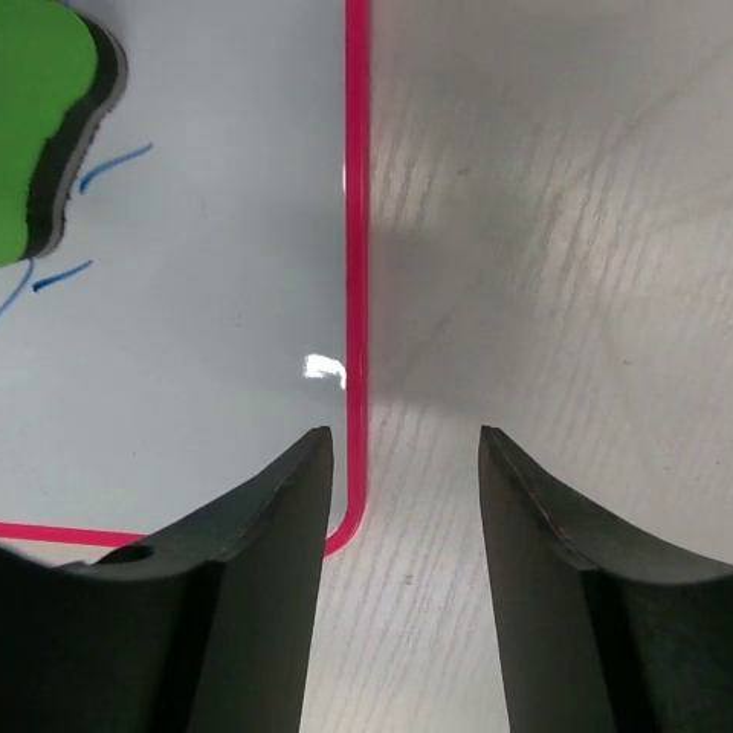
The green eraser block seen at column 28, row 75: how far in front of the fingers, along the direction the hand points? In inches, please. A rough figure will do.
3 in in the pointing direction.

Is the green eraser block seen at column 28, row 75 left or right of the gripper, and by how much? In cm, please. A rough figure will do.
I'd say 9 cm to the left.

